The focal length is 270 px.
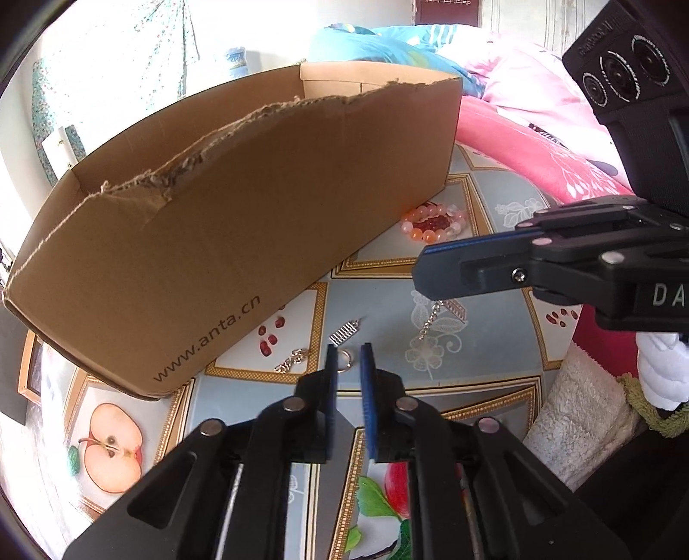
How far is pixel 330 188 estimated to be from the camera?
4.98 inches

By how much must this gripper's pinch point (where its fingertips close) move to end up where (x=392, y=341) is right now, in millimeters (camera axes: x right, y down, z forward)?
(27, -6, 14)

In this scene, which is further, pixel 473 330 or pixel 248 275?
pixel 473 330

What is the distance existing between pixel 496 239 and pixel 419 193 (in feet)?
0.443

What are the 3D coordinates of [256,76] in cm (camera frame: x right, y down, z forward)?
(-10.2, -24.8, 21.9)

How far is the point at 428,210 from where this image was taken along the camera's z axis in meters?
0.204

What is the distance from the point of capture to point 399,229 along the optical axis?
0.198 m

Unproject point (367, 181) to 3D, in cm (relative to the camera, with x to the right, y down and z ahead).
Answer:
(1.3, -6.3, 14.4)

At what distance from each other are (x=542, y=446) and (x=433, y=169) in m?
0.213

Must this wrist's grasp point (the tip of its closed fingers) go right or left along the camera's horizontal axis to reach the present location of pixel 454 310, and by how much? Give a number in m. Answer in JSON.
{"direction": "right", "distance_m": 0.069}

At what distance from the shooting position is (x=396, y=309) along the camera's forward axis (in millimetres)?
157

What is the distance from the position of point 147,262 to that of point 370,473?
130mm

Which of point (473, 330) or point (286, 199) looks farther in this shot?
point (473, 330)

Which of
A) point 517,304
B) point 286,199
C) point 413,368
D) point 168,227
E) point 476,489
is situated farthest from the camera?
point 517,304

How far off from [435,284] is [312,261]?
0.265 ft

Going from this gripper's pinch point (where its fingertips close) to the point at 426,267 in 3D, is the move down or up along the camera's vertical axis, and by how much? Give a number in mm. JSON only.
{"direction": "up", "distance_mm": 43}

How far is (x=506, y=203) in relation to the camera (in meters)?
0.211

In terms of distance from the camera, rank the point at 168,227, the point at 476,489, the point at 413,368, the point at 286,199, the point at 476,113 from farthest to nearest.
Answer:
the point at 476,113
the point at 413,368
the point at 286,199
the point at 168,227
the point at 476,489

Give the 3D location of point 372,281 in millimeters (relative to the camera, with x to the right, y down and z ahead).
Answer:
(18, -6, 171)

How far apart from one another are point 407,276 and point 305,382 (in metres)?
0.106

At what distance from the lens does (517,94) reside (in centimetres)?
32.9

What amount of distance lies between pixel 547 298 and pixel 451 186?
0.202 meters

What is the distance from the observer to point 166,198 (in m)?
0.068

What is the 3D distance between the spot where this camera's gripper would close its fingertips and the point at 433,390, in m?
0.050

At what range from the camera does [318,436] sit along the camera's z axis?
70 millimetres

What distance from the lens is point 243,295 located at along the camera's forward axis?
12.7cm

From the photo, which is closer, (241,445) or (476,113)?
(241,445)
